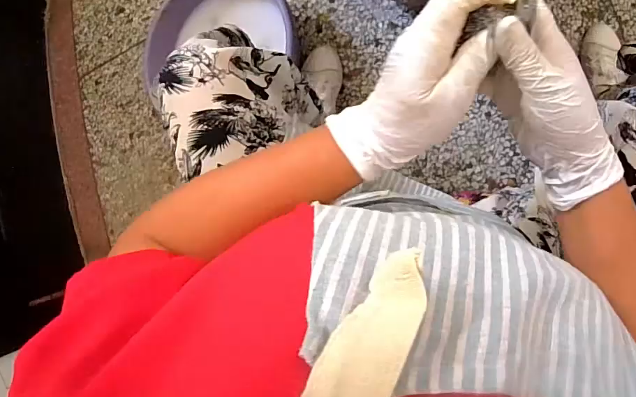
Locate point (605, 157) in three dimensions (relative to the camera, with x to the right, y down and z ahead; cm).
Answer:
(19.1, -2.3, 23.9)

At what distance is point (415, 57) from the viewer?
0.25 meters

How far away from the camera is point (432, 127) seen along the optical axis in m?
0.26

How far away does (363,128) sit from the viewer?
0.917 ft

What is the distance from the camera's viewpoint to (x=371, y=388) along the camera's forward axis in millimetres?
150

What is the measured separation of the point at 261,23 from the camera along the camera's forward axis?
0.83 meters

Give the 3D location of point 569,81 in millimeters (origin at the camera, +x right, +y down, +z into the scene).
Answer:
(157, -70, 228)

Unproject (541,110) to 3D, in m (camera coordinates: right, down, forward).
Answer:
(0.139, -0.052, 0.238)

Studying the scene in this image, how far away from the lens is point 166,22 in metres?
0.83

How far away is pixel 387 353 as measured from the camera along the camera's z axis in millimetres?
157

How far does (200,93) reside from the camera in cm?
43.9

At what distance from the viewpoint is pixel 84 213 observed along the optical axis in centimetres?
115.1

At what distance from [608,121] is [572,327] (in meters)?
0.27
